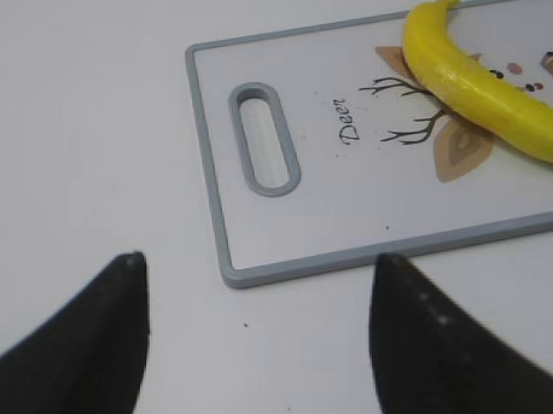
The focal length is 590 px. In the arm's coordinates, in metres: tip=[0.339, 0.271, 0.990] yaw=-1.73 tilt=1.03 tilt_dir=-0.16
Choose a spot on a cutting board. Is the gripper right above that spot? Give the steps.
Cutting board: at (337, 164)
Spot straight below the gripper: below the picture
Error right in the picture ≈ 0.062 m
Error up in the picture ≈ 0.204 m
Picture right, in the arm's axes = (cos(yaw), sin(yaw)) = (cos(-1.73), sin(-1.73)) = (-0.159, -0.987)
Picture up, in the arm's axes = (-sin(yaw), cos(yaw)) = (0.987, -0.159)
Move = error right × picture right + error up × picture up = 0.062 × (-0.159, -0.987) + 0.204 × (0.987, -0.159) = (0.191, -0.094) m
Target = tip + move = (0.339, 0.271) + (0.191, -0.094) = (0.530, 0.177) m
Length of the move = √(0.191² + (-0.094)²) = 0.213 m
Lined up (within 0.02 m)? 0.213 ≥ 0.02, so no
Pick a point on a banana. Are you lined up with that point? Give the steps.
Banana: at (484, 99)
Spot straight below the gripper: below the picture
Error right in the picture ≈ 0.161 m
Error up in the picture ≈ 0.232 m
Picture right, in the arm's axes = (cos(yaw), sin(yaw)) = (cos(-1.73), sin(-1.73)) = (-0.159, -0.987)
Picture up, in the arm's axes = (-sin(yaw), cos(yaw)) = (0.987, -0.159)
Move = error right × picture right + error up × picture up = 0.161 × (-0.159, -0.987) + 0.232 × (0.987, -0.159) = (0.203, -0.196) m
Target = tip + move = (0.339, 0.271) + (0.203, -0.196) = (0.542, 0.075) m
Length of the move = √(0.203² + (-0.196)²) = 0.282 m
Lined up (within 0.02 m)? 0.282 ≥ 0.02, so no
